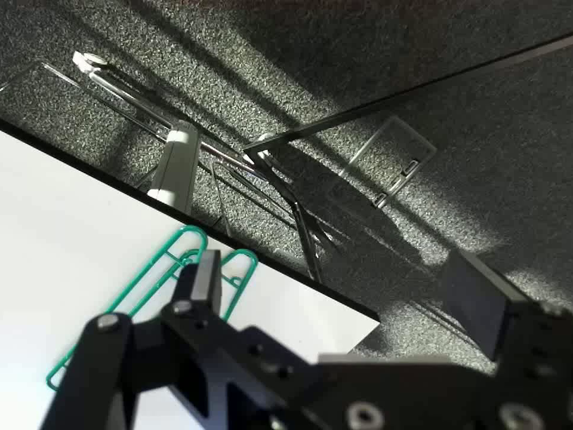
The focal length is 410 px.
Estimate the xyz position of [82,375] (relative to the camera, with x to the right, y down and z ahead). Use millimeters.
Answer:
(-45, 35, 86)

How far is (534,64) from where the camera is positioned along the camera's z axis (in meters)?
1.329

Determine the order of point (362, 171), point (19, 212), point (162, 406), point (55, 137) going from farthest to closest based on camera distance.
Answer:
point (362, 171) > point (55, 137) > point (162, 406) > point (19, 212)

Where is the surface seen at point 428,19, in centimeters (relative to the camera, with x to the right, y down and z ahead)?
(40.1, -55.8, 120.6)

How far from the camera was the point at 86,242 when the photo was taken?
0.549m

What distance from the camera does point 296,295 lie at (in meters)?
0.644

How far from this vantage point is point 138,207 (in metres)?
0.529

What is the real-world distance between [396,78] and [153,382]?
1311mm

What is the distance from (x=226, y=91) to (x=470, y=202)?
976mm

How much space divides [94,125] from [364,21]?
2.795 ft

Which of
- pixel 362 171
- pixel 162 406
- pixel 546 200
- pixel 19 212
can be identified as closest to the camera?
pixel 19 212

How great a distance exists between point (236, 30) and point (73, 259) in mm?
834

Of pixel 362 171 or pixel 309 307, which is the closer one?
pixel 309 307

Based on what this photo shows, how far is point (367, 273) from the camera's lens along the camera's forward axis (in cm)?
168.2

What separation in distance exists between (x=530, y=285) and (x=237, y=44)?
1.559 m

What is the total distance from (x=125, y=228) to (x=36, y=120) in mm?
870

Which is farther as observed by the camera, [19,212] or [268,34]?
[268,34]

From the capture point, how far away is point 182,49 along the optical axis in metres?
1.133

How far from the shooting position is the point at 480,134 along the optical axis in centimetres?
142.5

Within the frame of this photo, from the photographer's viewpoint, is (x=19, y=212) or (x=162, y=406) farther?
(x=162, y=406)

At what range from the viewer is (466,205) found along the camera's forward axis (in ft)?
5.150

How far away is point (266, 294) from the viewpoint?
0.636 metres

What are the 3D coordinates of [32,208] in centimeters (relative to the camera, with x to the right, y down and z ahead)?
(-33.5, -0.8, 51.2)
